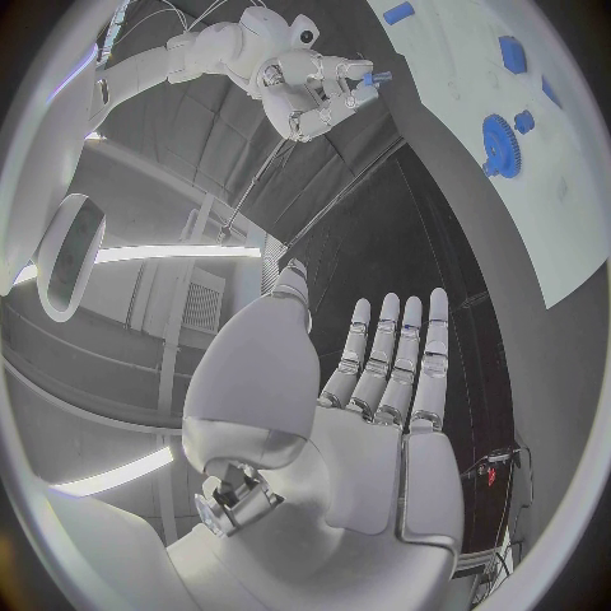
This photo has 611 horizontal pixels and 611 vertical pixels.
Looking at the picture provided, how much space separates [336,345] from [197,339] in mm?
1595

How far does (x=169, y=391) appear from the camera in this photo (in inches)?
50.26

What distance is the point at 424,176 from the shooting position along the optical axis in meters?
0.672

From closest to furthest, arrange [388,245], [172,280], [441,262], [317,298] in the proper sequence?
1. [441,262]
2. [388,245]
3. [317,298]
4. [172,280]

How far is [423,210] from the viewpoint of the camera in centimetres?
68.4

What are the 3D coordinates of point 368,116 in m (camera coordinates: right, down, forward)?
(0.358, -0.895, 0.756)

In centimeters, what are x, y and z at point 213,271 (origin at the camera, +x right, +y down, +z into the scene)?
(-121.3, -35.4, 202.2)

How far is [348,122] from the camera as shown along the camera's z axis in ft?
2.605

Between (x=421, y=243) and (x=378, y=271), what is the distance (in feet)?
0.793

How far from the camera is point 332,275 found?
0.991m

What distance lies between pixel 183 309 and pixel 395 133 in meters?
2.251

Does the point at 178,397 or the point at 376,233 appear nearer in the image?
the point at 376,233

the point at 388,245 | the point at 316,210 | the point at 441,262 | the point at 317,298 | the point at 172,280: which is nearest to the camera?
the point at 441,262

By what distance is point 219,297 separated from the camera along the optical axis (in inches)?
78.35

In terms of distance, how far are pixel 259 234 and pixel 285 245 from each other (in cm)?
77.0

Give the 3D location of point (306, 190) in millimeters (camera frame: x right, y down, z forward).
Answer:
(-11, -658, 1130)

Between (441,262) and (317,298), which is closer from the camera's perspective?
(441,262)

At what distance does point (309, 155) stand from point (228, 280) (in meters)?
1.650

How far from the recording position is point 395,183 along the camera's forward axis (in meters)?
0.788

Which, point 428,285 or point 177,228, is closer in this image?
point 428,285

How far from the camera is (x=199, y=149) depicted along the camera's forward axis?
82.6 cm

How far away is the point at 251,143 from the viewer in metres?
0.869

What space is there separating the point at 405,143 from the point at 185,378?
98.18 inches
